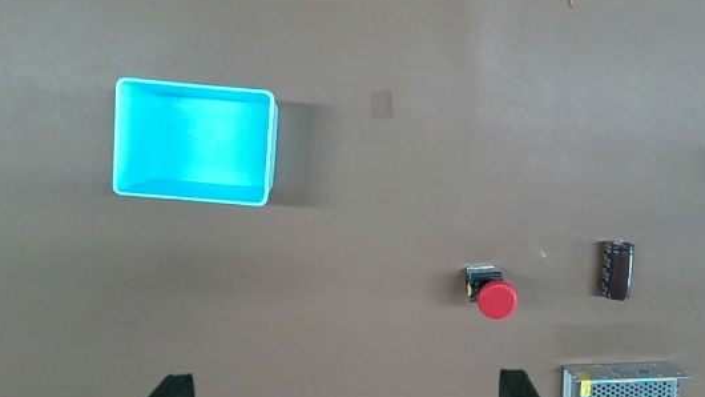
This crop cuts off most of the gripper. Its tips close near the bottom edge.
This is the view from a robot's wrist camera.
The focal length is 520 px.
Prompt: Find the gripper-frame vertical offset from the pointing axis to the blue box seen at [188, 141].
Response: Shift 78 mm up.

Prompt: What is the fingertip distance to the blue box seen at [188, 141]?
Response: About 445 mm straight-line.

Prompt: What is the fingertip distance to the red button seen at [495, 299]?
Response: About 363 mm straight-line.

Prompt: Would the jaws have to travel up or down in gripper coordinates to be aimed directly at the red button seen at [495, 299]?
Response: Move down.

